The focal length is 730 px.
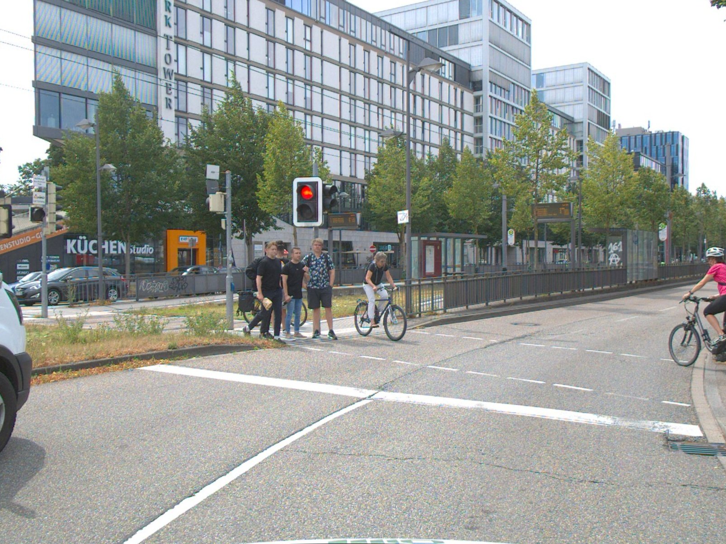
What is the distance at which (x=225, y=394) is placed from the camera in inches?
316

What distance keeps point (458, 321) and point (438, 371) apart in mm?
8633

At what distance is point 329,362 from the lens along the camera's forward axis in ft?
35.5

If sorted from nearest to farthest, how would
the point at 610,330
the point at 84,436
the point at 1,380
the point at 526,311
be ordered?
the point at 1,380, the point at 84,436, the point at 610,330, the point at 526,311

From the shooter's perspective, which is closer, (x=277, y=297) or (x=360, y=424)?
(x=360, y=424)

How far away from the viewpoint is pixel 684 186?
52416 mm

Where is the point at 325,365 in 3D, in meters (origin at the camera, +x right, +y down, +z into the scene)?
(-0.54, 1.29, 10.57)

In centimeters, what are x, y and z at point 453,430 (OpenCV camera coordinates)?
(83, 139, 677)

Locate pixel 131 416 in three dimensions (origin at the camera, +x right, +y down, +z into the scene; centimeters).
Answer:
(-216, 128, 680)

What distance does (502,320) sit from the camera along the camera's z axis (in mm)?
19509

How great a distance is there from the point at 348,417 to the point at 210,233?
46.0 metres

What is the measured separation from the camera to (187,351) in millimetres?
11094

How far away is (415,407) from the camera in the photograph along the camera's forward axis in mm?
7674

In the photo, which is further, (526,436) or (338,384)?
(338,384)

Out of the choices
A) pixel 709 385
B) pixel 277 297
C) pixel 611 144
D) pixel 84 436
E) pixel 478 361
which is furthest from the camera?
pixel 611 144

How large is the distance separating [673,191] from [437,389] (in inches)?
1909

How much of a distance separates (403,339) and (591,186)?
78.9 ft

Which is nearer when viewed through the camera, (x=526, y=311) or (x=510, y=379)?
(x=510, y=379)

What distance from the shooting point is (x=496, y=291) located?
23.0m

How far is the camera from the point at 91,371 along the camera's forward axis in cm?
927

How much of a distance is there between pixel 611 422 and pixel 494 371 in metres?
3.35

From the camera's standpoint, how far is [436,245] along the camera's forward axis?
45.9 meters

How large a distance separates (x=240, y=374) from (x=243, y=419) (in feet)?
8.61
